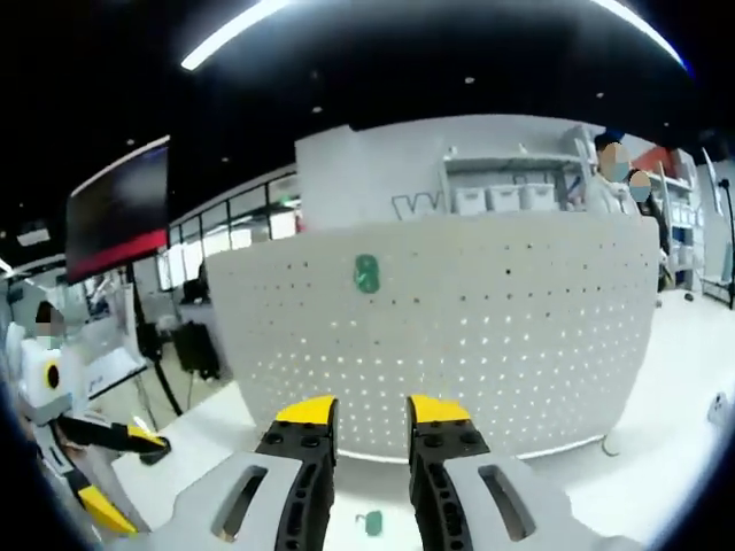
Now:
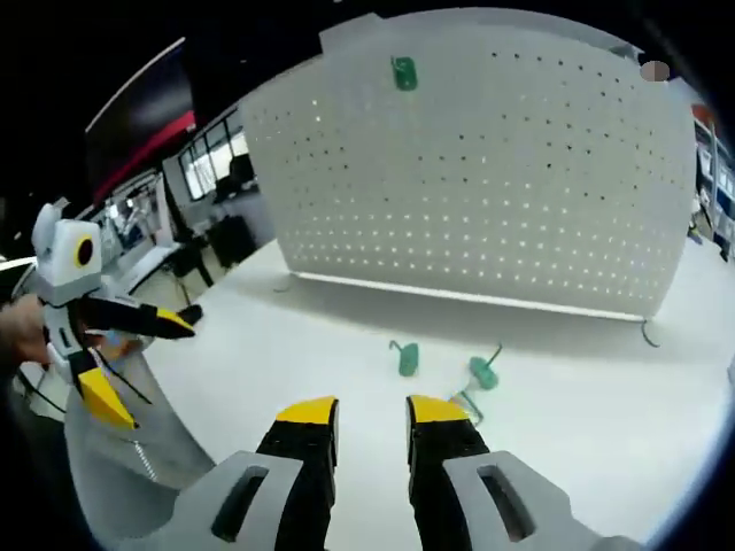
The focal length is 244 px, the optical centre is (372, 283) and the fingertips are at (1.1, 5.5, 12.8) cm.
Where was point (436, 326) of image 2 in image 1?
[398, 493]
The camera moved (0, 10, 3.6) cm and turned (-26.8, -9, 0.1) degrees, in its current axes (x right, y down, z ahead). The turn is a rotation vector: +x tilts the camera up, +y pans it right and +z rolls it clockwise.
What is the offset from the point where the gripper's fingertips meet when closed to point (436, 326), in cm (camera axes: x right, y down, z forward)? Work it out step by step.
In image 1: (398, 493)
Lens distortion: too large to triangulate
Estimated depth ≈ 31.7 cm
Right of the camera ≈ 8.7 cm
Down from the camera ≈ 5.7 cm
Offset = (right, down, depth) − fingertips = (8.7, 5.7, 31.7) − (1.1, 5.5, 12.8) = (7.6, 0.2, 18.9) cm
Between the fingers? no
